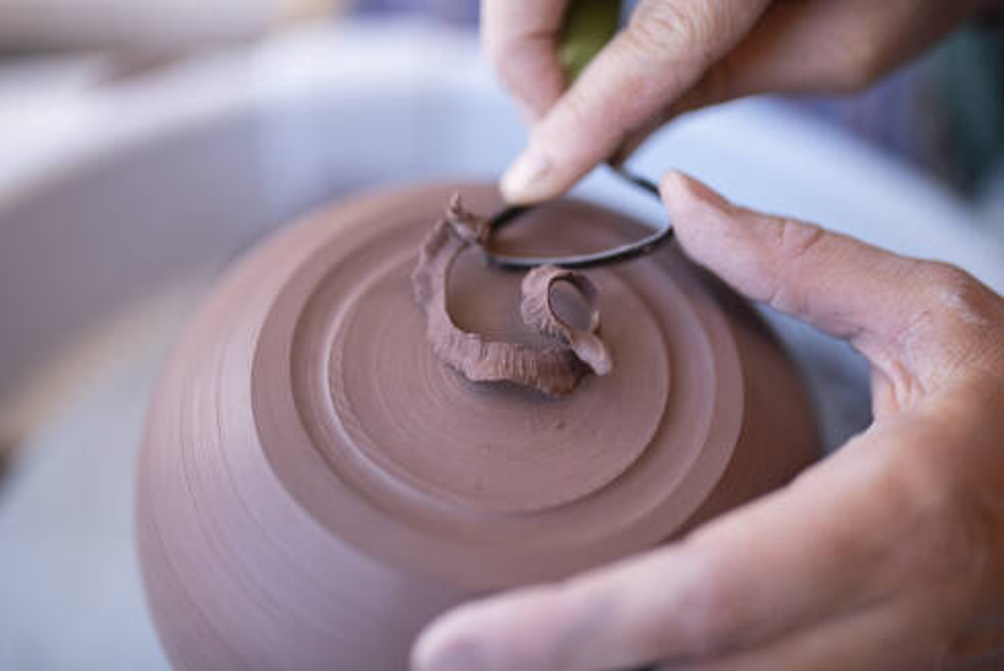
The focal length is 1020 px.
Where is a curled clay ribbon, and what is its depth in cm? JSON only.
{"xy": [532, 309], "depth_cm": 19.8}
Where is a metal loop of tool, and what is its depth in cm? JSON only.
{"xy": [579, 258], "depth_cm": 20.9}
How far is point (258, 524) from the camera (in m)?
0.18
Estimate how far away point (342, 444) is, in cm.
18.8
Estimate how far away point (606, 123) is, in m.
0.23
